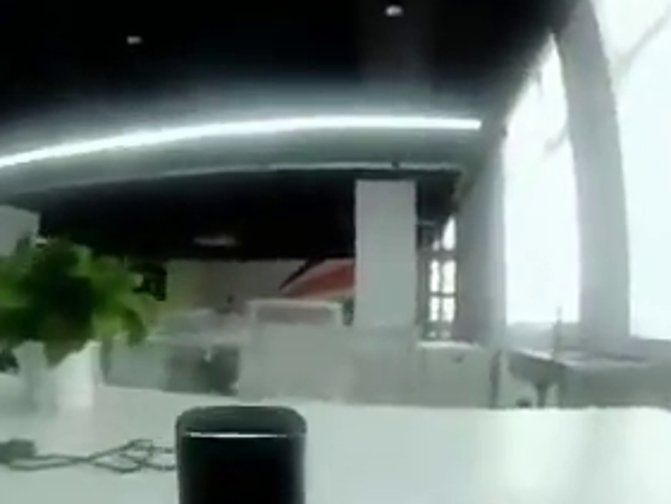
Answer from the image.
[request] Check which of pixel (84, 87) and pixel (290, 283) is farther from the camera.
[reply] pixel (290, 283)
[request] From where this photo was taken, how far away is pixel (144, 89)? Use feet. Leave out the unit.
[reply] 11.2
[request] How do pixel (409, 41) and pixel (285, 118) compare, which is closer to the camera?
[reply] pixel (409, 41)
